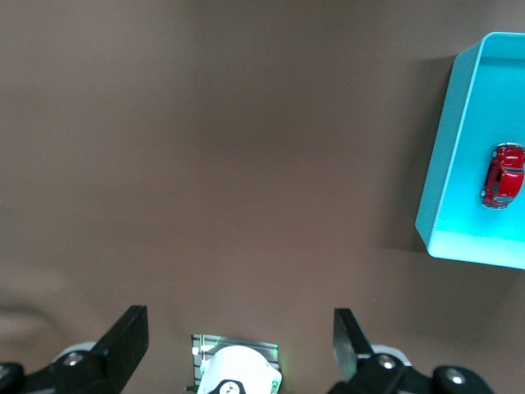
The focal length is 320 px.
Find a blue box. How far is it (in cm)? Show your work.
Position in the image: (484, 108)
Edges: (470, 48), (470, 261)
Apparent size = 261 − 48 = 213 px
Real size ≈ 31.4 cm
Depth = focal length × real size ÷ apparent size = 320 × 31.4 ÷ 213 = 47.2 cm
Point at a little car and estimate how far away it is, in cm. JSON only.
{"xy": [504, 180], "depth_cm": 51.1}
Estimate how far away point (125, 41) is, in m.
0.555
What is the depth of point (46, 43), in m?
0.575
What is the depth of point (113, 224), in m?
0.665
